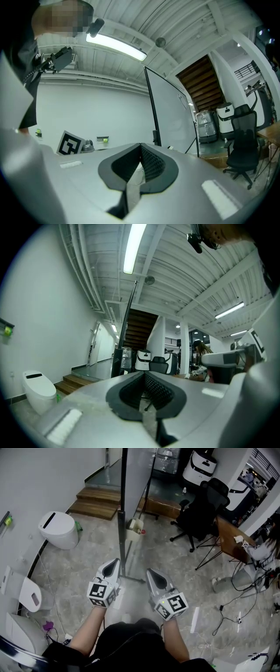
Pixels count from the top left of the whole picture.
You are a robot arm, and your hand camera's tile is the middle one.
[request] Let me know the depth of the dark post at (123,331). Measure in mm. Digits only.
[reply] 342
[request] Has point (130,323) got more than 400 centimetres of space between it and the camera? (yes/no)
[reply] No.
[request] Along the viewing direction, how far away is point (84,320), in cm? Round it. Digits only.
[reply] 187
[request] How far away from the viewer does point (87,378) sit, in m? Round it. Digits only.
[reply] 1.32
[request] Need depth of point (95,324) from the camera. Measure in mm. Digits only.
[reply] 2658
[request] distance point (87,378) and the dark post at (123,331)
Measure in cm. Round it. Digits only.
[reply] 202
